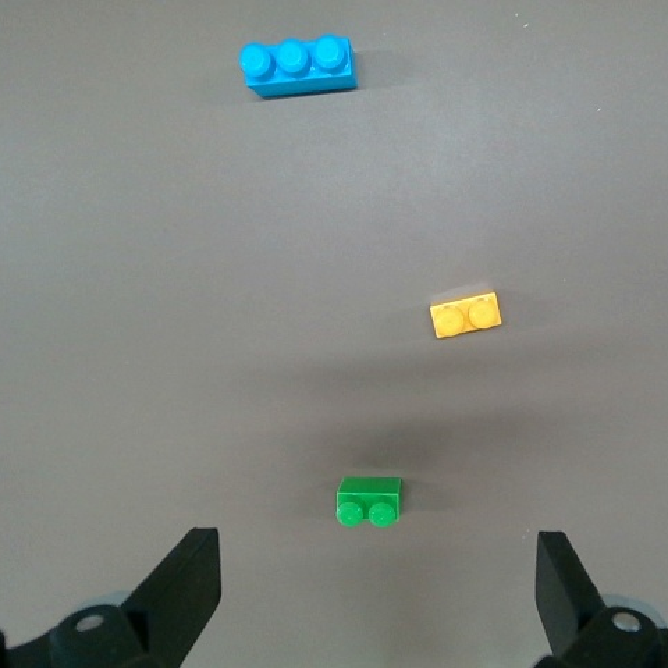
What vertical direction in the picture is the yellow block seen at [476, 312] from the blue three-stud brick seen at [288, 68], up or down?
down
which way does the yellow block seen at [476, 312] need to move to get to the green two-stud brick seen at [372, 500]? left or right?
left
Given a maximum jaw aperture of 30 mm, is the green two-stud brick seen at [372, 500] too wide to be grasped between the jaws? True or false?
true
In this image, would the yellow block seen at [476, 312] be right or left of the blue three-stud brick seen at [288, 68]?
right
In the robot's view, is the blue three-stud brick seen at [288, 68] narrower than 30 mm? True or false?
false
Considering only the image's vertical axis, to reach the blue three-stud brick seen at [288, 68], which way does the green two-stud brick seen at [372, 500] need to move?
up
